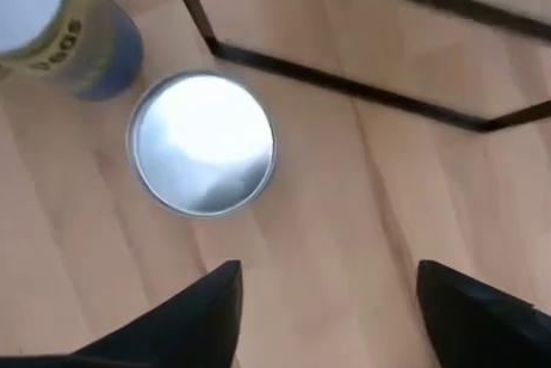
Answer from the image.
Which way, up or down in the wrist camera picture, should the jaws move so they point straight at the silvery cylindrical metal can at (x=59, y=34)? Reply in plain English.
In the camera picture, the vertical way to aim at the silvery cylindrical metal can at (x=59, y=34) is up.
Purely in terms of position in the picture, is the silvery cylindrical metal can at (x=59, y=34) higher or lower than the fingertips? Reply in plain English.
The silvery cylindrical metal can at (x=59, y=34) is higher in the picture.
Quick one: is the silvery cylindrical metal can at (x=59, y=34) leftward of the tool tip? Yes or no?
yes
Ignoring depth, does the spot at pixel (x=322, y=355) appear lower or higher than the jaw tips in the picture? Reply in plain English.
In the picture, the spot at pixel (x=322, y=355) appears lower than the jaw tips.
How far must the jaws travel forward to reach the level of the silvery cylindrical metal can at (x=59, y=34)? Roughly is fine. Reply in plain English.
Projected onto the approach axis, the distance from the fingertips to the silvery cylindrical metal can at (x=59, y=34) comes to 0.10 metres.
